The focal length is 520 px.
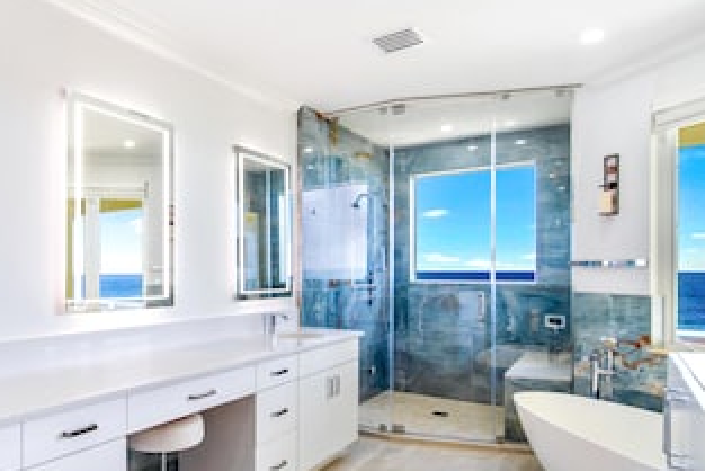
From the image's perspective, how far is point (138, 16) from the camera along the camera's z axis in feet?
7.92

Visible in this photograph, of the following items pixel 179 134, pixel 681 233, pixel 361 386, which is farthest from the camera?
pixel 361 386

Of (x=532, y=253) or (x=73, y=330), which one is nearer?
(x=73, y=330)

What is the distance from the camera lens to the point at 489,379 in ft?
16.2

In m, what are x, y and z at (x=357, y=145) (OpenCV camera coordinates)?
(-0.05, -0.77, 4.83)

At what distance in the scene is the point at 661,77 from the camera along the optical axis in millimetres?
3812

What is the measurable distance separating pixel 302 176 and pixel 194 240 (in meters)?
1.37

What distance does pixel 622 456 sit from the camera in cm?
259

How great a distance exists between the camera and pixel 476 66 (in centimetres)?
362

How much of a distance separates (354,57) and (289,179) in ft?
3.46

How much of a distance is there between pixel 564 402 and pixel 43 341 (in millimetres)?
3172

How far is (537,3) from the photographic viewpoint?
283cm

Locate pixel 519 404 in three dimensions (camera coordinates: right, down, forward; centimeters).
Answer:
(93, 105, 352)

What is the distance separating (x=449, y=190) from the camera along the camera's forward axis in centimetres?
531

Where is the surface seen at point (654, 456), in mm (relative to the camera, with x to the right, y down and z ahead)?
(1462, 1165, 3162)

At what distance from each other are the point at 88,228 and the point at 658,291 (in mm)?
3401

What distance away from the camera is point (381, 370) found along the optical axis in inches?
196

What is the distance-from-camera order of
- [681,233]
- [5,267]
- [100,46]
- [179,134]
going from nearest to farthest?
[5,267]
[100,46]
[179,134]
[681,233]

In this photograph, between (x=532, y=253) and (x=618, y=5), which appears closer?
(x=618, y=5)

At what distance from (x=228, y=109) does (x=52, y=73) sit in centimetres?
135

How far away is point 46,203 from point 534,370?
3813 millimetres

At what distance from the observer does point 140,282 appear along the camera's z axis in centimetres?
247

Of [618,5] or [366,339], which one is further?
[366,339]
